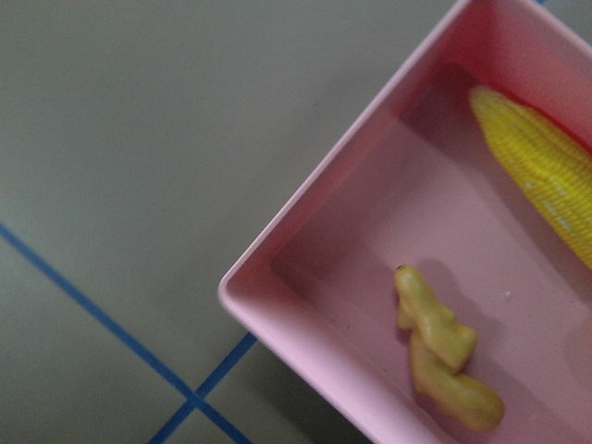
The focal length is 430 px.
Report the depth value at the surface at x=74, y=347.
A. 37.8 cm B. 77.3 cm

A.

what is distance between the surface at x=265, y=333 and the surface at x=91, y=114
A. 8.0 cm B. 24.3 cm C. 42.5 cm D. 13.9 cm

B.

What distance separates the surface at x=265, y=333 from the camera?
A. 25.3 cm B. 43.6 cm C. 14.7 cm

A.

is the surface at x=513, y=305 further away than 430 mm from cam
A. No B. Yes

A.

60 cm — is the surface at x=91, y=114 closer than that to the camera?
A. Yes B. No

A.

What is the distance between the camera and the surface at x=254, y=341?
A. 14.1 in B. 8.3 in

A.

